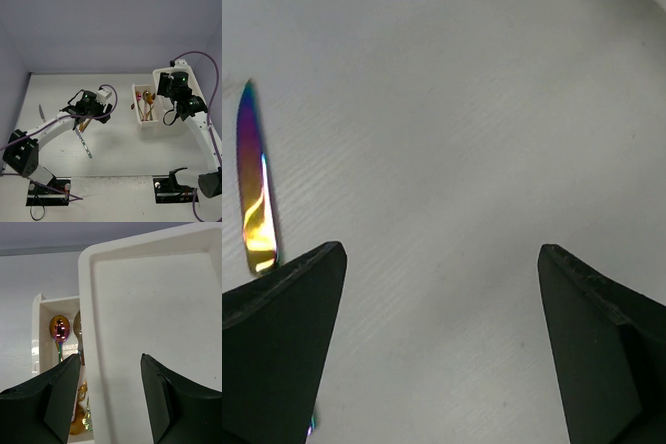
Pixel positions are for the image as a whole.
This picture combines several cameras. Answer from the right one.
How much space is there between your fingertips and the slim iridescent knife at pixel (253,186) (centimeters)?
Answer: 16.7 cm
